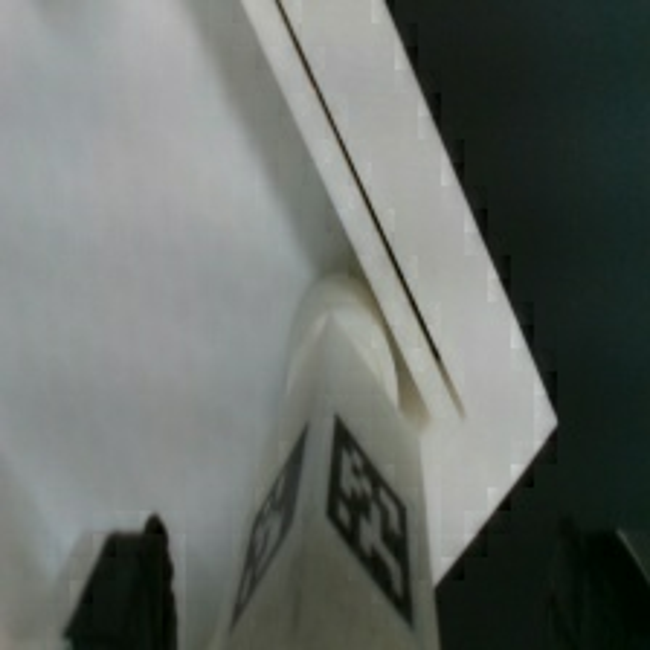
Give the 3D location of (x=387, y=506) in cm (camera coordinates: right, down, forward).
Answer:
(1.2, 2.1, 9.3)

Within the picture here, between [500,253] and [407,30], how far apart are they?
0.173ft

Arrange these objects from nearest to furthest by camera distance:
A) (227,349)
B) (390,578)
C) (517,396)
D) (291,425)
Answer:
(390,578) < (291,425) < (517,396) < (227,349)

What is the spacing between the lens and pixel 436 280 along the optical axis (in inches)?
5.12

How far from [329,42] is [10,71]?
10.2 cm

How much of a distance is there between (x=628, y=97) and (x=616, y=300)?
0.127 ft

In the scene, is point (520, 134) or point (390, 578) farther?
point (520, 134)

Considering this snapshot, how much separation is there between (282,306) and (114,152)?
60mm

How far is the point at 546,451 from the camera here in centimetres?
16.9

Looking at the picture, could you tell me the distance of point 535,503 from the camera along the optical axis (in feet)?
0.567

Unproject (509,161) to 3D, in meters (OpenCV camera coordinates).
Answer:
(0.059, -0.030, 0.152)

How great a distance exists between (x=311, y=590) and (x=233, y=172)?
0.099 m

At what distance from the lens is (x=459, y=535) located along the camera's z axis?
0.468ft

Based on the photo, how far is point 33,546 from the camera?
0.554 ft

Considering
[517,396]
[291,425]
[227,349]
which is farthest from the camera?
[227,349]

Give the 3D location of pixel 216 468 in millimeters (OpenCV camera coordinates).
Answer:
(-41, 30, 165)

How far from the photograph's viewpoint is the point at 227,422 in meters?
0.163

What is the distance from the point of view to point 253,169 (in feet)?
0.488

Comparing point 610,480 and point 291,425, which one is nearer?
point 291,425

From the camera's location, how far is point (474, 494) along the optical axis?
0.141m

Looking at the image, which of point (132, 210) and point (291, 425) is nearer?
point (291, 425)

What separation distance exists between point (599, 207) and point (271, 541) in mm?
132

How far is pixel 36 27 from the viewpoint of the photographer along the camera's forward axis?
0.140 metres
